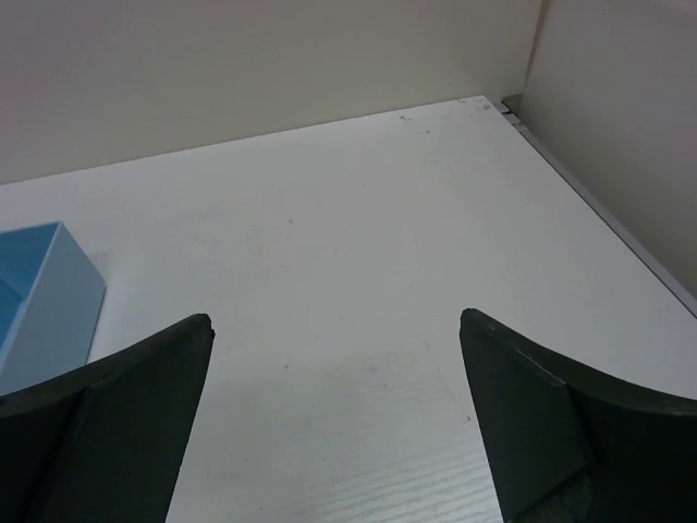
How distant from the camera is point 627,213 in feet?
1.330

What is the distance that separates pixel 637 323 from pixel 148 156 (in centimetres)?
52.0

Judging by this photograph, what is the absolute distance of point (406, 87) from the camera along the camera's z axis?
1.698 feet

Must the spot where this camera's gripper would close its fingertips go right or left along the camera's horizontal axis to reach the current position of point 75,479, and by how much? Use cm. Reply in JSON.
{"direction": "left", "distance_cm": 4.4}

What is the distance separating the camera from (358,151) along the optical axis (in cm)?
47.7

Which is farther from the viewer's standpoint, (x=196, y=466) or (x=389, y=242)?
(x=389, y=242)

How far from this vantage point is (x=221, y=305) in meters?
0.343

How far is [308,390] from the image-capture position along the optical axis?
28.6 cm

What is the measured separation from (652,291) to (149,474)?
346 mm

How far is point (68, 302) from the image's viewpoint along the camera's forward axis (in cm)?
30.4

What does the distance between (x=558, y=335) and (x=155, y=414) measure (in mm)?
271

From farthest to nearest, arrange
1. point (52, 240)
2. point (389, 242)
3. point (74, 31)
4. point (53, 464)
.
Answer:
point (74, 31), point (389, 242), point (52, 240), point (53, 464)

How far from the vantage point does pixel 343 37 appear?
462 mm

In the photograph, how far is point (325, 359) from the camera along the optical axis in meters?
0.301

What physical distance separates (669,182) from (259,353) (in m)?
0.361

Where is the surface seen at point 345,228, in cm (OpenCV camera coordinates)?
(-0.4, -3.3, 39.3)

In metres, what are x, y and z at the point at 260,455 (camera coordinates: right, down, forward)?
(-0.054, 0.116, 0.259)

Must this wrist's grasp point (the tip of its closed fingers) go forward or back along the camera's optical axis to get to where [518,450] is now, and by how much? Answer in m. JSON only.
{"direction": "back", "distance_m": 0.051}

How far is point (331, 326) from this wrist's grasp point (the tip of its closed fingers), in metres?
0.173

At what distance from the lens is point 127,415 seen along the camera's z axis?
3.67 inches

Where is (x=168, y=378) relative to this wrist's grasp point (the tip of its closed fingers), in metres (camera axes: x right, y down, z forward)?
(-0.043, 0.011, -0.036)

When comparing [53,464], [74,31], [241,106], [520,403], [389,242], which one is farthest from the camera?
[241,106]

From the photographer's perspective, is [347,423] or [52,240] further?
[52,240]

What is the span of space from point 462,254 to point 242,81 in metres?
0.310

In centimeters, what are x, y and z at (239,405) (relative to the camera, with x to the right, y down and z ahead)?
(-7.3, 9.3, 28.2)

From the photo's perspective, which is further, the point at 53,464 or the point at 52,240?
the point at 52,240

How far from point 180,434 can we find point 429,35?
48.9cm
